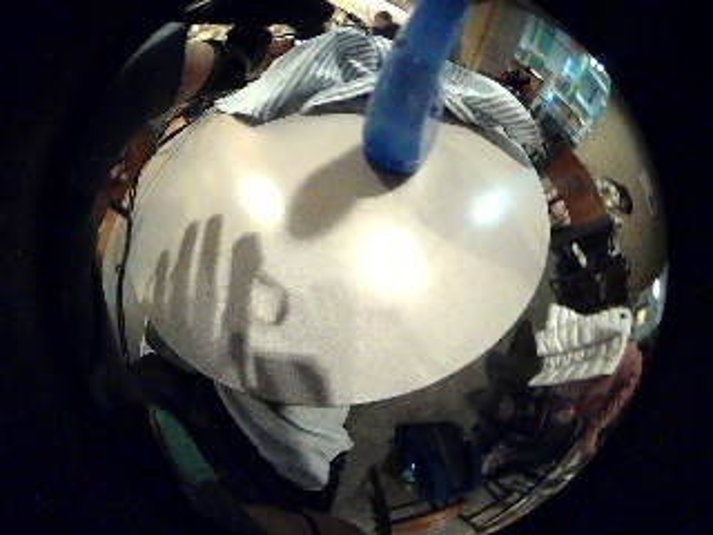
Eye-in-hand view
### Compute the depth of the spot at pixel (288,250) in camera coordinates. Reply in plain English.
That's 0.100 m.

### Tell me the distance between the camera and the spot at pixel (257,328). Reply in plain English.
Its depth is about 0.082 m.

### what is distance of the spot at pixel (413,174) to the camera
Reply in plain English.
Maybe 0.131 m.

### please estimate depth for the spot at pixel (261,297)
Reply in plain English.
Its depth is about 0.088 m.

### How far back from the spot at pixel (464,266) is the spot at pixel (464,121) along the optical axis? Reply in plain English.
My estimate is 0.086 m.

### please estimate depth for the spot at pixel (284,306)
Reply in plain English.
About 0.088 m from the camera.

